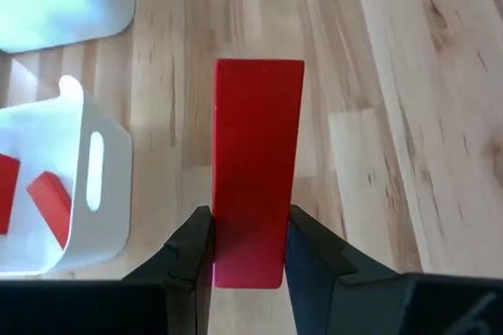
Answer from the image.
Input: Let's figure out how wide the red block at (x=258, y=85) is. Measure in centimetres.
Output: 2.3 centimetres
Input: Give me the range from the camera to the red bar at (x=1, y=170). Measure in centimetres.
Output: 29.0 centimetres
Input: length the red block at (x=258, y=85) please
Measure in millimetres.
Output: 71 millimetres
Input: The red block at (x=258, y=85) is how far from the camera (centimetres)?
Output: 8.3 centimetres
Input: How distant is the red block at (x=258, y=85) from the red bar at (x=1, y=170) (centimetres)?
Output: 30.5 centimetres
